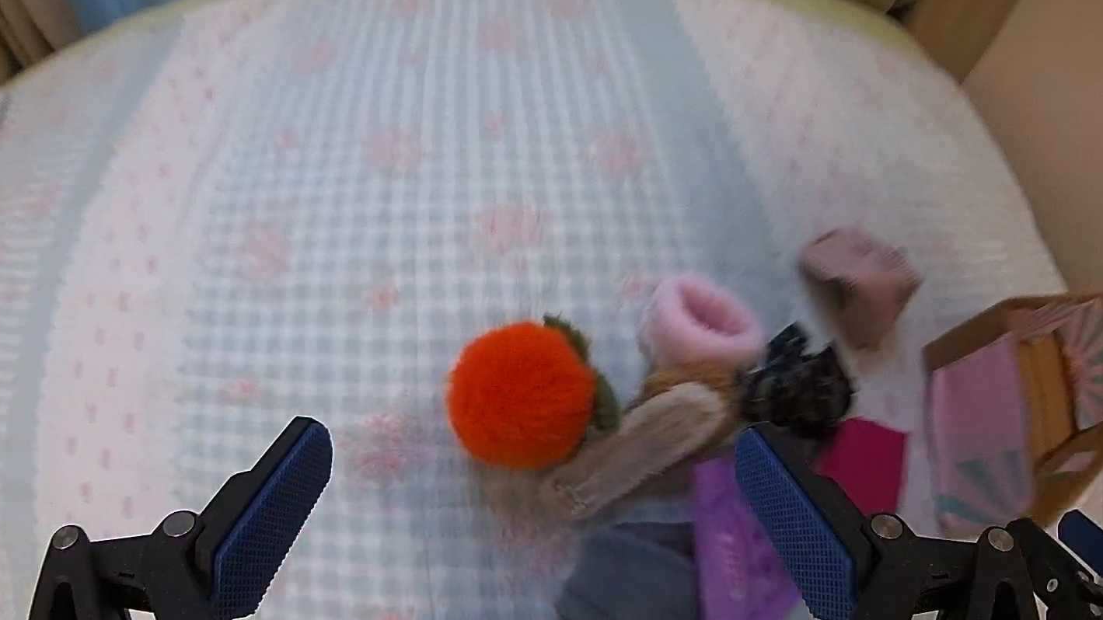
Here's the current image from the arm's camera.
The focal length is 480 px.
**Getting the orange pom-pom to the magenta cloth roll @ (865, 461) means moving it which way on screen, right or left?**
right

**On screen, must the grey cloth @ (631, 597) move down or up to reach the orange pom-pom?**
up

**In the photo, compared with the pink fuzzy roll @ (699, 322), is the grey cloth @ (631, 597) down or up?**
down

